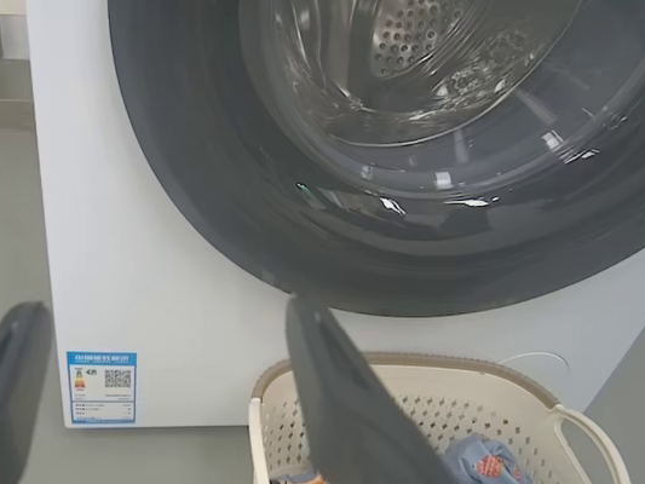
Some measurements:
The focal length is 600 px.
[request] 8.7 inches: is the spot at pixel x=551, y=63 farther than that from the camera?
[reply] yes
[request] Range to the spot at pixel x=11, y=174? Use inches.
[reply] 35.9
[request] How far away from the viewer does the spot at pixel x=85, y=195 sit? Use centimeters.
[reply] 41.9
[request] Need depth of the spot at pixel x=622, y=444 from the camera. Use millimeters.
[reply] 757
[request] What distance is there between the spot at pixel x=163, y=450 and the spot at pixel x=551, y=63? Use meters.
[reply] 0.496
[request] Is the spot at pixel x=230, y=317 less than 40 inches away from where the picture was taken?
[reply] yes
